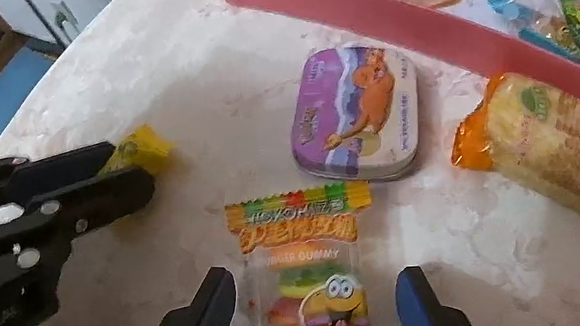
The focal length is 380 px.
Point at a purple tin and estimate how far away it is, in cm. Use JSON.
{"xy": [354, 127], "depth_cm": 13.6}
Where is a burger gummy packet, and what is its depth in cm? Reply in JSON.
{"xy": [303, 290], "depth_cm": 10.8}
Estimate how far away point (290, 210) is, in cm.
12.4
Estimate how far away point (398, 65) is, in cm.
14.7
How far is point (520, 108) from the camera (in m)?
0.125
